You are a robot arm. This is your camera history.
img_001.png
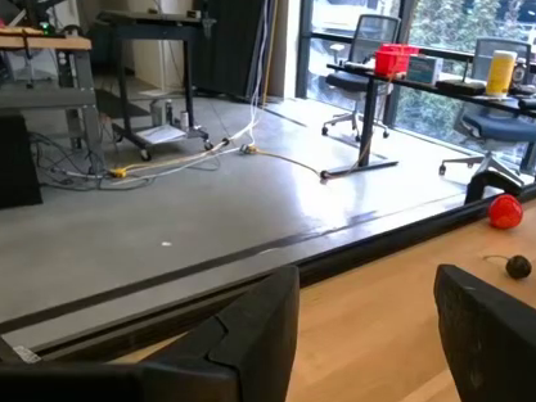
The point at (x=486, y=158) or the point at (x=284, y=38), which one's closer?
point at (x=486, y=158)
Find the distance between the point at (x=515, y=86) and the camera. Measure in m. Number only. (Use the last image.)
1.84
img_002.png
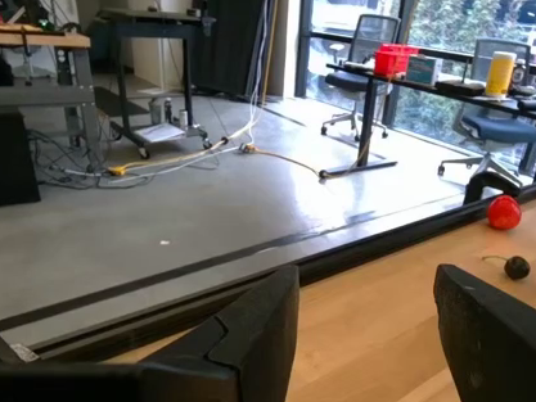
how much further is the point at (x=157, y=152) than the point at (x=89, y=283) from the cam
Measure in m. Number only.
1.28
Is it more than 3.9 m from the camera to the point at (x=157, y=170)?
No
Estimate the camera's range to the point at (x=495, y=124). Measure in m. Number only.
2.40
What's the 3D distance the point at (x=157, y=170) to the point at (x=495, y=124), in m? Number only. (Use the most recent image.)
2.07
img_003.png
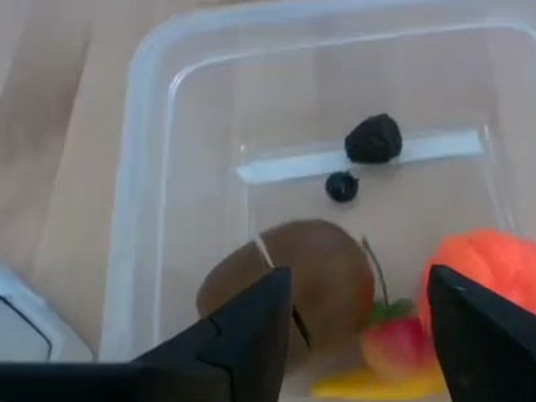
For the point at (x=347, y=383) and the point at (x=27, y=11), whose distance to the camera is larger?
point at (x=27, y=11)
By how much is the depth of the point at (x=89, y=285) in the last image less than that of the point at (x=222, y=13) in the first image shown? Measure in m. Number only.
3.40
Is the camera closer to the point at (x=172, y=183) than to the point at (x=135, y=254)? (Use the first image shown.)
No
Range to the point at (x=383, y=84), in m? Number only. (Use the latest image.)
0.22
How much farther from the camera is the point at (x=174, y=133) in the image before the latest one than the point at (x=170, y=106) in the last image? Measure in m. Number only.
2.61
